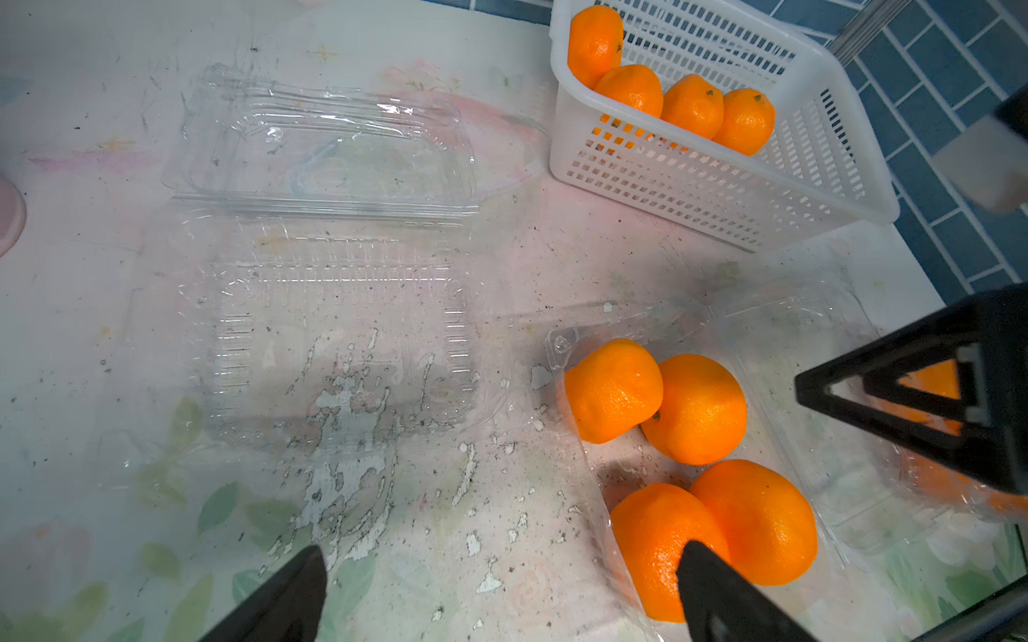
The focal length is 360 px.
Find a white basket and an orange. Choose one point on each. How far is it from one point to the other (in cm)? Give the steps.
White basket: at (762, 201), depth ≈ 35.0 cm
Orange: at (662, 518), depth ≈ 22.4 cm
Offset in the image plane ≈ 27.7 cm
Depth offset = 35.0 − 22.4 = 12.6 cm
Distance = √(offset in the image plane² + depth offset²) = √(27.7² + 12.6²) = 30.4 cm
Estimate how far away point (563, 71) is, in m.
0.280
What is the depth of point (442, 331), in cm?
28.6
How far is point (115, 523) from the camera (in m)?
0.197
